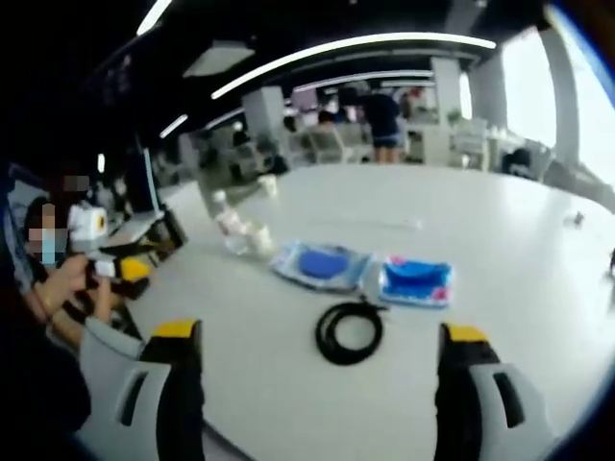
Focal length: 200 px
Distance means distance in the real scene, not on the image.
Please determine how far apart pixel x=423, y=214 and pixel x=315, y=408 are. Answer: About 53.4 cm.
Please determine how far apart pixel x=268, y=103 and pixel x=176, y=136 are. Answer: About 256.3 cm.
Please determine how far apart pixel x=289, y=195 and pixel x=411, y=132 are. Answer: About 265.9 cm.
